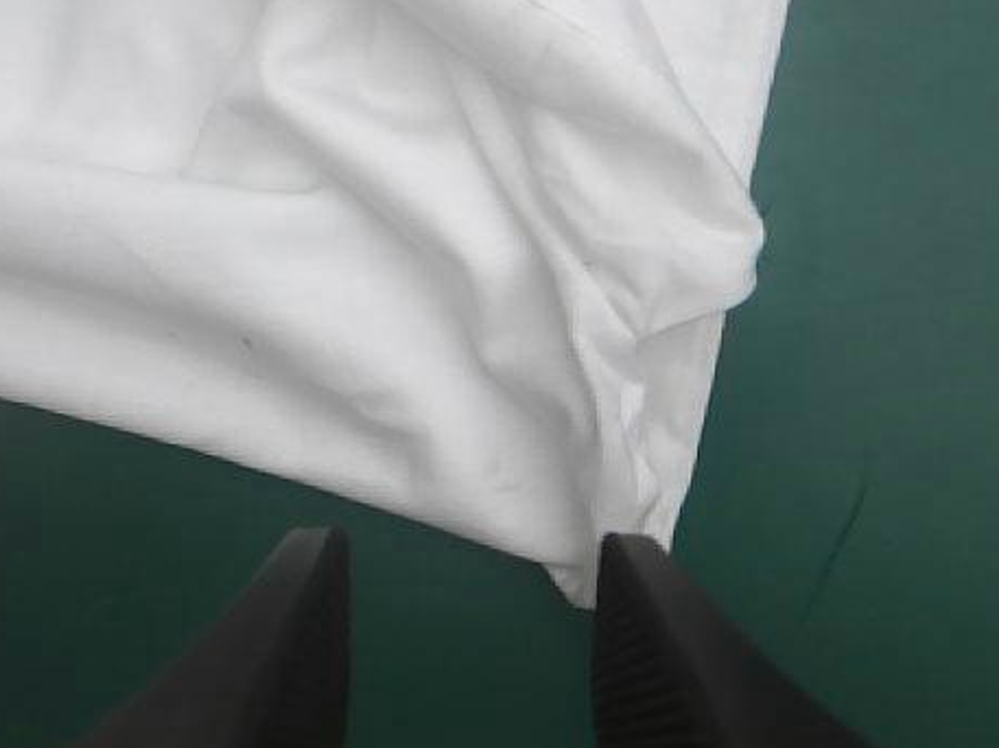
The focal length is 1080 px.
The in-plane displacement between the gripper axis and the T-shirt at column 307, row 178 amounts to 1.4 inches to the left and 0.7 inches up.
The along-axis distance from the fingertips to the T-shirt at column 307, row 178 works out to 5.5 inches.
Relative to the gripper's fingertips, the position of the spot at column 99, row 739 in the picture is lower.
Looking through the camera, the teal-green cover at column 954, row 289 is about 9.5 inches away.
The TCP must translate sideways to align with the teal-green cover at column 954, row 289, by 4.3 inches to the right.
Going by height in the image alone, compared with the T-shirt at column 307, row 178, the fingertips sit lower.
